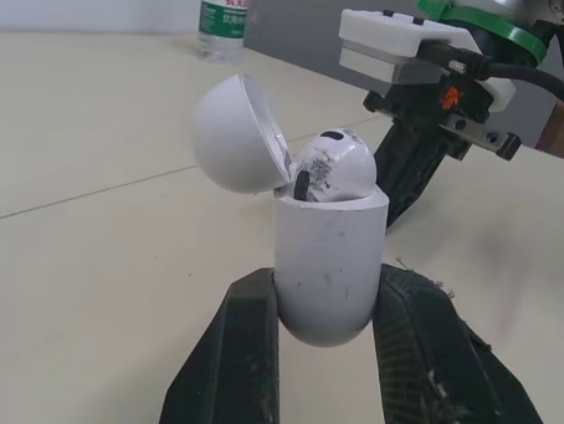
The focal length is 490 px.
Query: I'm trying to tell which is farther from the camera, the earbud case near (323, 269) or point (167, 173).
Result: It's point (167, 173).
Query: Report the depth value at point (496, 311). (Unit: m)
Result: Around 0.268 metres.
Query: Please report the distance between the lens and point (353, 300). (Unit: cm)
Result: Its depth is about 8.4 centimetres.
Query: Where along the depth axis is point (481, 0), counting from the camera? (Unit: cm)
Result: That's 26.7 centimetres.
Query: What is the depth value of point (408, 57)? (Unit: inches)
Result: Approximately 8.8 inches.
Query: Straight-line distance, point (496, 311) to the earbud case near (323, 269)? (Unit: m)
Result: Roughly 0.221 metres in a straight line.
